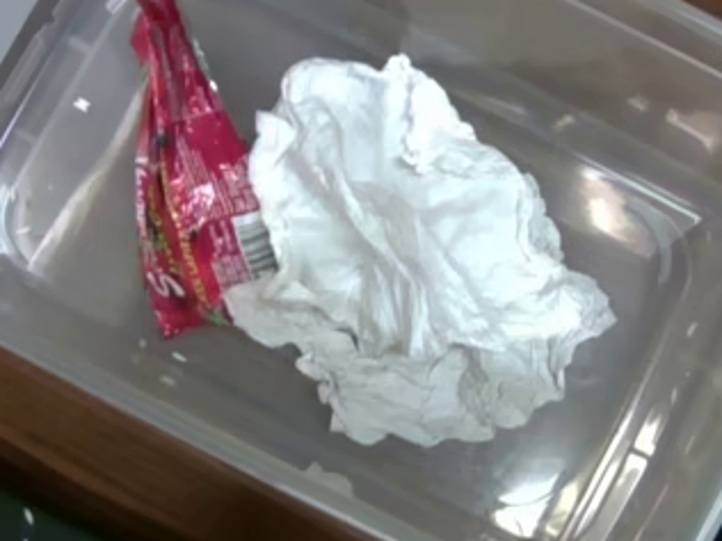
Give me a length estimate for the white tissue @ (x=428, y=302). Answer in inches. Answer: About 6.4 inches, I think.
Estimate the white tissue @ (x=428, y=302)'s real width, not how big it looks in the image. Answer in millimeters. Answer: I'd estimate 115 millimeters.
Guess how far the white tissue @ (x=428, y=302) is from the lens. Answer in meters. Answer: The white tissue @ (x=428, y=302) sits about 0.288 meters away.
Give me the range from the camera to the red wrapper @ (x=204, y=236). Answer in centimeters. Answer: Its depth is about 29.7 centimeters.
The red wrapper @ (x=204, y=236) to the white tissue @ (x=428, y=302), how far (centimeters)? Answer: Roughly 9.4 centimeters.
